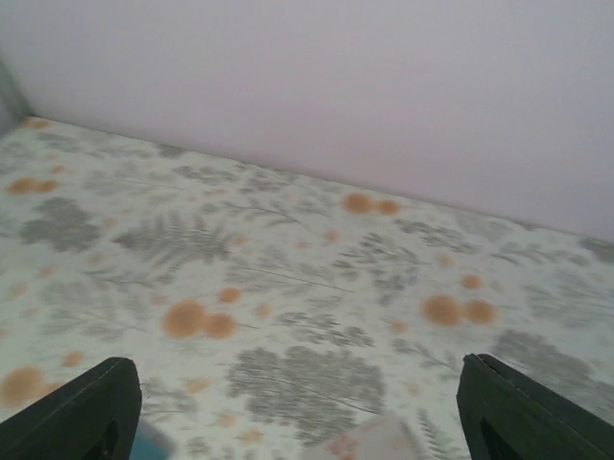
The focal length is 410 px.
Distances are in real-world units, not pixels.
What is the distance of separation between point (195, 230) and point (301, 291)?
0.553ft

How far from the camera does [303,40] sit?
453mm

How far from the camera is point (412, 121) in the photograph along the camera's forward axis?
0.480m

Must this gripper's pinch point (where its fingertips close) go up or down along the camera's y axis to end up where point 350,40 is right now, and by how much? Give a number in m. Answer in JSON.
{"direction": "up", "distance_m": 0.234}

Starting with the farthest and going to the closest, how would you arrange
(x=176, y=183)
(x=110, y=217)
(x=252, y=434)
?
(x=176, y=183), (x=110, y=217), (x=252, y=434)

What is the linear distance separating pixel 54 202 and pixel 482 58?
57.0cm

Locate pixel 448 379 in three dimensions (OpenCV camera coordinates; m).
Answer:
(0.137, 0.145, 0.400)

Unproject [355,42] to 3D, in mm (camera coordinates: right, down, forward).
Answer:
(50, -197, 434)

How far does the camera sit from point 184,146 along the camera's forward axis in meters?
0.653

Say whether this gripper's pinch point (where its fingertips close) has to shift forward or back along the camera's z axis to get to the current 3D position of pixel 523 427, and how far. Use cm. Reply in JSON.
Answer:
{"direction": "back", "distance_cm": 2.0}

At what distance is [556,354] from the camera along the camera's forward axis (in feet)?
1.359

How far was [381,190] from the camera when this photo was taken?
0.573 meters

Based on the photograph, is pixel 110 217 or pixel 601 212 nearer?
pixel 601 212

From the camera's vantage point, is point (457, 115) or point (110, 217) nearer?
point (457, 115)

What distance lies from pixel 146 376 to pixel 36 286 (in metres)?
0.196

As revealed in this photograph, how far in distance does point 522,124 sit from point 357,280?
0.241m

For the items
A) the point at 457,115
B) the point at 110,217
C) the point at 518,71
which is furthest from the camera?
the point at 110,217

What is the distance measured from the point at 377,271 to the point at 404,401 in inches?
5.85

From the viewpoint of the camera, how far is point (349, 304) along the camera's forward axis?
0.457m

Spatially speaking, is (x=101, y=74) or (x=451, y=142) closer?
(x=451, y=142)

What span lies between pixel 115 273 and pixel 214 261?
0.393 ft

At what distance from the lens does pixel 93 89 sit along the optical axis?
635 mm

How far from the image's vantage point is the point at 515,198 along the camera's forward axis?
0.509m

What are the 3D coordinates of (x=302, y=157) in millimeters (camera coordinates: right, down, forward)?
(-7, -102, 583)

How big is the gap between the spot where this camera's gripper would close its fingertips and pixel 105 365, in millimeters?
44

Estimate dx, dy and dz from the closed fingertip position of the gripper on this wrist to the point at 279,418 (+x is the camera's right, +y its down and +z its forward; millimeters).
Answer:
(-25, 140, 283)

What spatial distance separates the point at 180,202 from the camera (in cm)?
56.7
